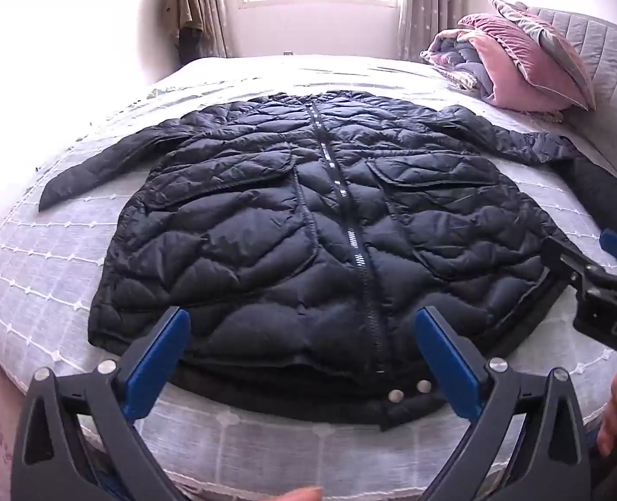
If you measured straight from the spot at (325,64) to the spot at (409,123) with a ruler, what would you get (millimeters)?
approximately 726 millimeters

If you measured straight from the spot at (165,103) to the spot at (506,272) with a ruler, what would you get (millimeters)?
approximately 821 millimeters

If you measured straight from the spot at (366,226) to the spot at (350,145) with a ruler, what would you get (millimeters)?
approximately 173 millimeters

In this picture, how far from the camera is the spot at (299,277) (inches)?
approximately 8.1 inches

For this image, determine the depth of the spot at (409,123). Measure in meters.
approximately 0.436 meters

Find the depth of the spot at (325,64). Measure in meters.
approximately 0.913 meters

